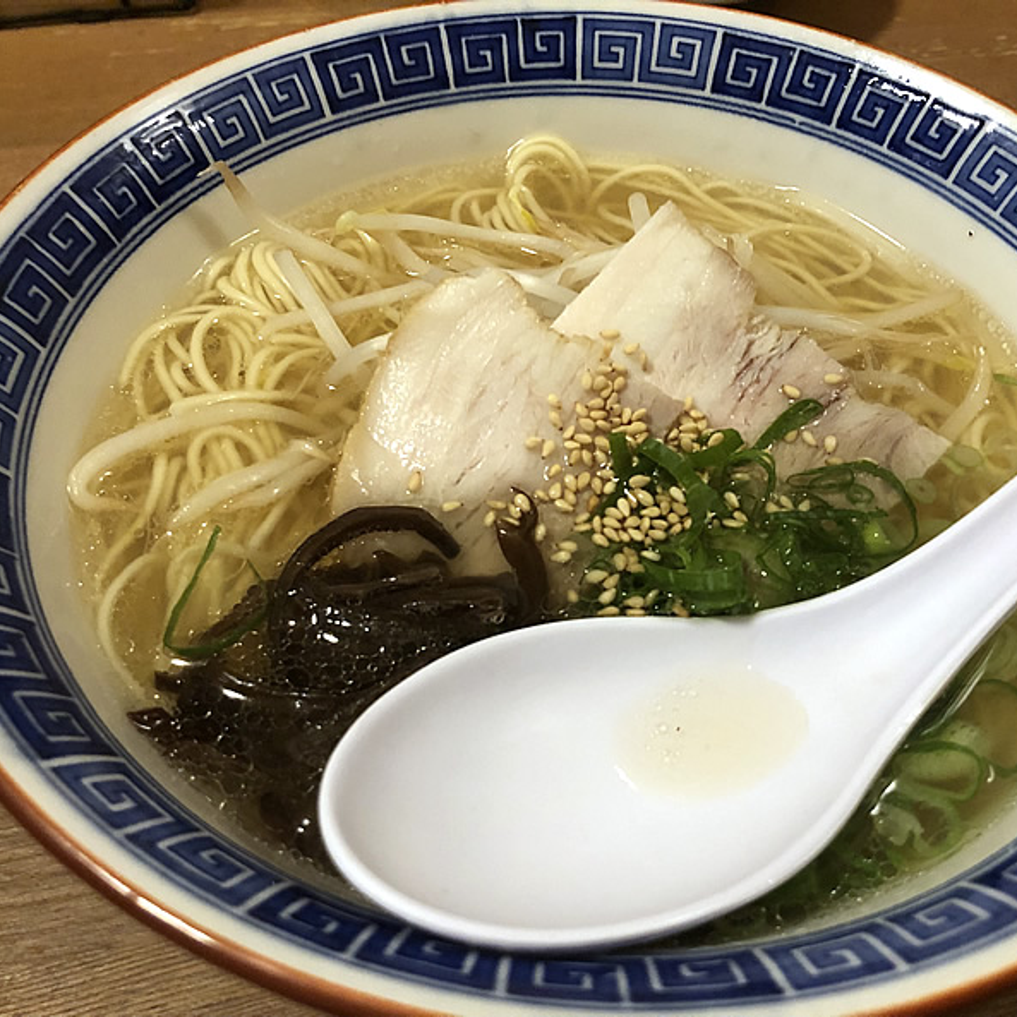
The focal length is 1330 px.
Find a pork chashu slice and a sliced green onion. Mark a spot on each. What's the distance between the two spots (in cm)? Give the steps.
Pork chashu slice: at (733, 350), depth ≈ 21.9 cm
Sliced green onion: at (225, 635), depth ≈ 19.2 cm
Offset in the image plane ≈ 8.9 cm
Depth offset = 21.9 − 19.2 = 2.7 cm
Total distance = √(offset in the image plane² + depth offset²) = √(8.9² + 2.7²) = 9.3 cm
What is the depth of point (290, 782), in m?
0.17
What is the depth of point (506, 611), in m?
0.19
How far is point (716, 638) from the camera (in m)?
0.19
